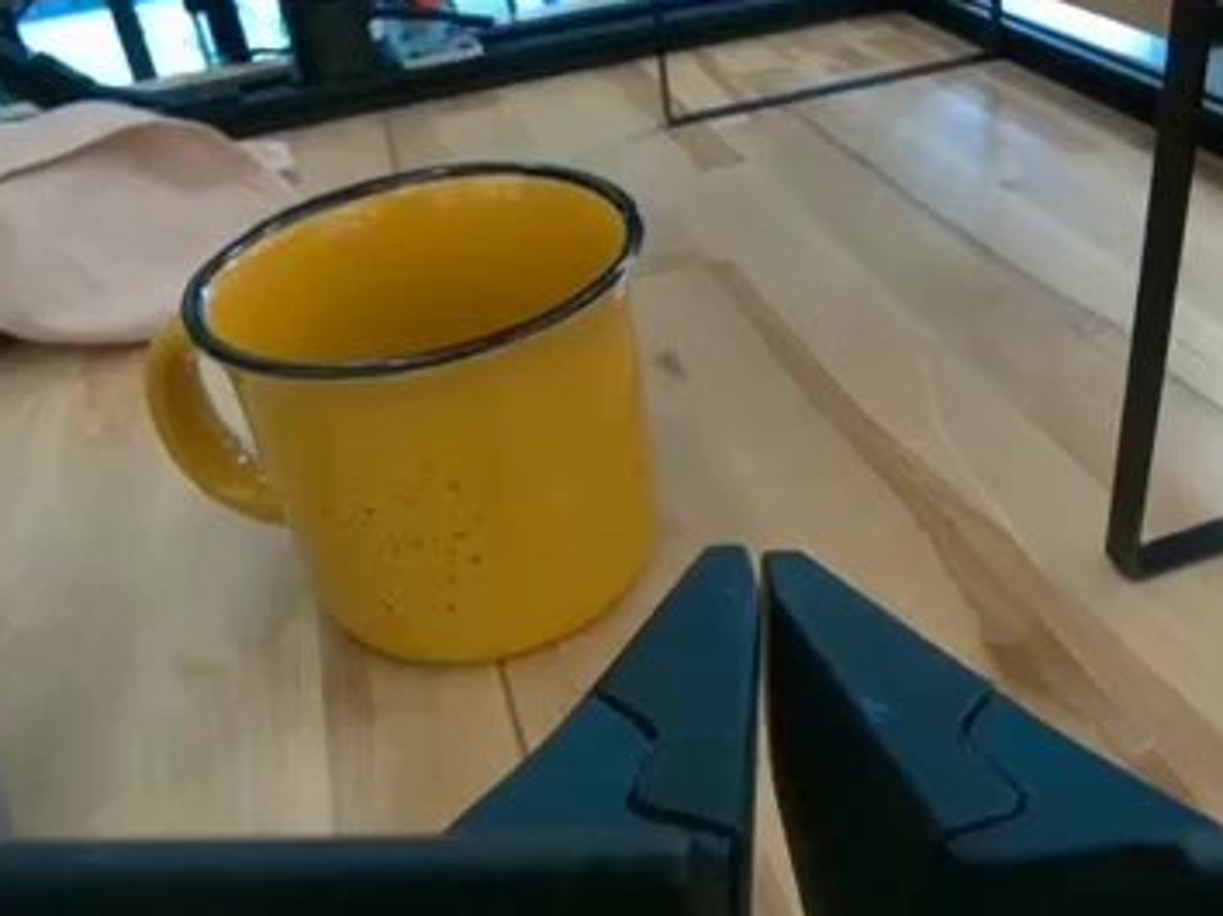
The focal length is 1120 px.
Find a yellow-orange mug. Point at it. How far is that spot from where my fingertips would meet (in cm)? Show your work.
Where the fingertips would meet: pixel (786, 603), depth ~ 10.9 cm
Yellow-orange mug: pixel (423, 409), depth ~ 24.1 cm
Forward = object depth - fingertip depth = 24.1 - 10.9 = 13.2 cm
Right of the fingertips ~ -6.5 cm
Down from the fingertips ~ -1.9 cm
Distance = sqrt(forward**2 + right**2 + down**2) = sqrt(13.2**2 + (-6.5)**2 + (-1.9)**2) = 14.8 cm
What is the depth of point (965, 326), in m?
0.419
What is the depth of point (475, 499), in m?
0.258
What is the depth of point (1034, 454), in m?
0.350
